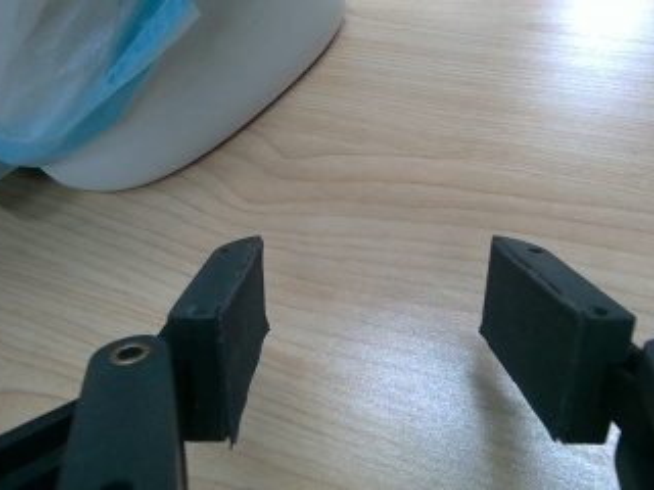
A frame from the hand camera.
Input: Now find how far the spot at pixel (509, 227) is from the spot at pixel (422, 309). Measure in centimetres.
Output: They're about 4.0 centimetres apart.
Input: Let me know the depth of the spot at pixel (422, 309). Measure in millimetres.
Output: I'd estimate 129 millimetres.
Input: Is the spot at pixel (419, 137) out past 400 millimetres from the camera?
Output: No.
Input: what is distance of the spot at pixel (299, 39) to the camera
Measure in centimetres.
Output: Roughly 19.0 centimetres.
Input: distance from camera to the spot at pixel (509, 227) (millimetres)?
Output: I'd estimate 139 millimetres.
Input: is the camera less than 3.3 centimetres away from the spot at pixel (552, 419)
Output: No.
